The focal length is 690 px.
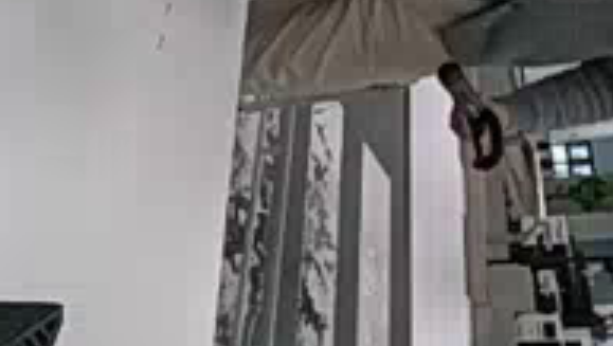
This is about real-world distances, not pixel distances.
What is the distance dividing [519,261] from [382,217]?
350.3 centimetres

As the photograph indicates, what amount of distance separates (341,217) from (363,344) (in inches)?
24.50

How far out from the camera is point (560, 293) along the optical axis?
9273 mm

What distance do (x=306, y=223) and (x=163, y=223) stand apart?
234.6 centimetres

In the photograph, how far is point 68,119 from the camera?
1.518ft

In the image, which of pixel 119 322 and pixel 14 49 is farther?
pixel 119 322

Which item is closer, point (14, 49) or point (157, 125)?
point (14, 49)

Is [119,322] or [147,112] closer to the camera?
[119,322]

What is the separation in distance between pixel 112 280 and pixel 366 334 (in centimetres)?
310.0

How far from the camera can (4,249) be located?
404 millimetres

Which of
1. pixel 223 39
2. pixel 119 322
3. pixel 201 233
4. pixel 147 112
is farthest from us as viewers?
pixel 223 39

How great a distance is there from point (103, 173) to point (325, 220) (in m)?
2.640

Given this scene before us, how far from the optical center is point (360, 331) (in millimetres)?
3378

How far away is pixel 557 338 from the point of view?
8903 millimetres

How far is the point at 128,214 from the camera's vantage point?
514 mm

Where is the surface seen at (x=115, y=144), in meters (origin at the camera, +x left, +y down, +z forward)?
(0.140, -0.022, 0.507)

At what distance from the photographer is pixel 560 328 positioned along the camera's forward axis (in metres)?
9.072

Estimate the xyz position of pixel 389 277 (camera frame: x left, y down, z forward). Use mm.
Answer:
(-465, 582, 3964)

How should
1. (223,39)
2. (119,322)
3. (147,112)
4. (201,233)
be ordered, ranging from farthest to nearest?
(223,39) > (201,233) > (147,112) > (119,322)

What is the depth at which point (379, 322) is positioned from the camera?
3691mm

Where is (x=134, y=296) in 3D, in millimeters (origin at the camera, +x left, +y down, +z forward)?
(125, 89, 514)

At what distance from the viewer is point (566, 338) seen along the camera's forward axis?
931.9 cm

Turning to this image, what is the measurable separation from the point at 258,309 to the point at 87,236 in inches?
75.48
